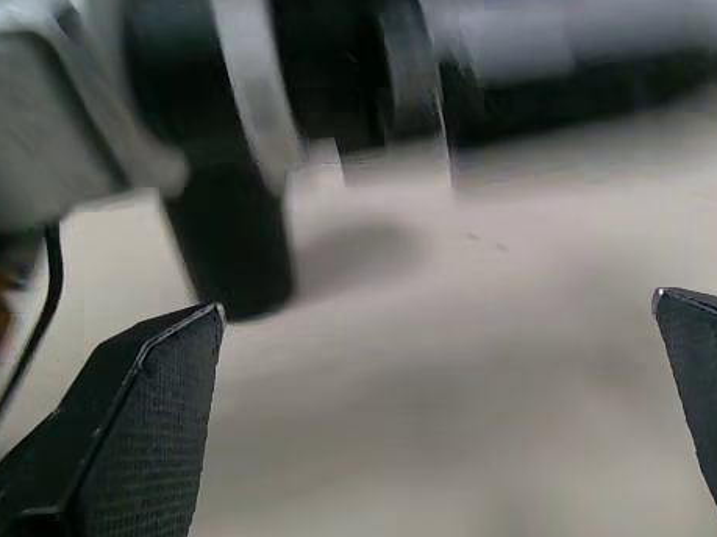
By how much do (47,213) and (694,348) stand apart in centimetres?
14.5

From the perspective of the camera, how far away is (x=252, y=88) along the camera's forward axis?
0.13 m

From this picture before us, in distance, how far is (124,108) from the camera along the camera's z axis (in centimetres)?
14.0

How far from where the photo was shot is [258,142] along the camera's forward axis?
133mm

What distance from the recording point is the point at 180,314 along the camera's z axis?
91mm

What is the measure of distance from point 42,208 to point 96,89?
35 millimetres

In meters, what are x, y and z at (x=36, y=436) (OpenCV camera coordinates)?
(-0.033, 0.017, 0.064)

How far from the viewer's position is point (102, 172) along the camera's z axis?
0.15m

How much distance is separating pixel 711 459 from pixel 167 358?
7.5 centimetres

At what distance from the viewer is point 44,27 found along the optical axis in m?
0.13

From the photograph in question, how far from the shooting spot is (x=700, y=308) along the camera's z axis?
0.286ft

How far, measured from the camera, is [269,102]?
4.99 inches

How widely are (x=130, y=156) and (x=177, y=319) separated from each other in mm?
73

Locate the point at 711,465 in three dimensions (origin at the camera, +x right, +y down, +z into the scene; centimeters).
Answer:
(4.9, 2.7, 8.2)

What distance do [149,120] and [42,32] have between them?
0.03 metres

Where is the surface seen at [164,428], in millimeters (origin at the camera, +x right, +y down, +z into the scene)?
(-24, 20, 76)

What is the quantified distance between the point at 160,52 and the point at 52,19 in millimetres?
22

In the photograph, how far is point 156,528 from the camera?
7.1 cm
